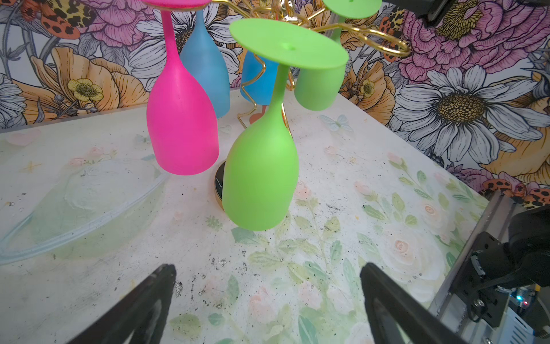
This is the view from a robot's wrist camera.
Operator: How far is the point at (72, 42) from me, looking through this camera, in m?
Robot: 0.414 m
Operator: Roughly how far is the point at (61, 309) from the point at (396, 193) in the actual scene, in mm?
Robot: 643 mm
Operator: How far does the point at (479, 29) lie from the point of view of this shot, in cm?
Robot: 49.7 cm
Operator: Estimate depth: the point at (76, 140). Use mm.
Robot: 427 mm
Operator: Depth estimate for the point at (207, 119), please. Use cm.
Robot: 22.2 cm
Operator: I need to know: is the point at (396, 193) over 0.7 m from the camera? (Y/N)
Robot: N
